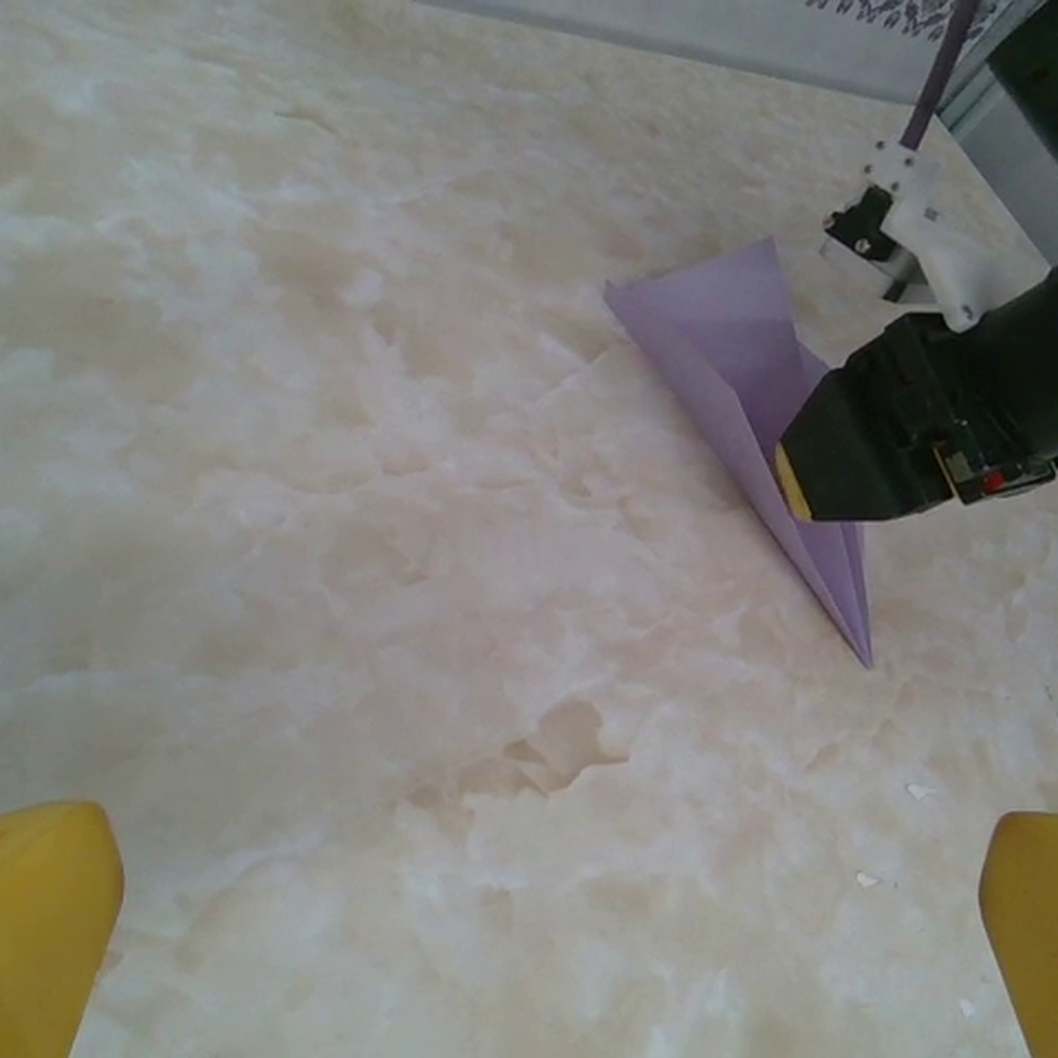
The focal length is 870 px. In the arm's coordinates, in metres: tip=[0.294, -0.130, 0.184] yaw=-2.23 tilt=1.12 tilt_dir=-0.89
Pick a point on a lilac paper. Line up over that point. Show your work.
Lilac paper: at (713, 325)
Spot straight below the gripper: (263, 1016)
Error right in the image ~ 0.155 m
Error up in the image ~ 0.304 m
Image right, in the arm's axes = (cos(yaw), sin(yaw)) = (cos(-2.23), sin(-2.23)) = (-0.612, -0.790)
Image up, in the arm's axes = (-sin(yaw), cos(yaw)) = (0.790, -0.612)
Move = error right * image right + error up * image up = 0.155 * (-0.612, -0.790) + 0.304 * (0.790, -0.612) = (0.145, -0.308) m
Target = tip + move = (0.294, -0.130) + (0.145, -0.308) = (0.439, -0.438) m
Length of the move = sqrt(0.145**2 + (-0.308)**2) = 0.340 m
Lined up to begin with (within 0.02 m)? 0.340 >= 0.02, so no
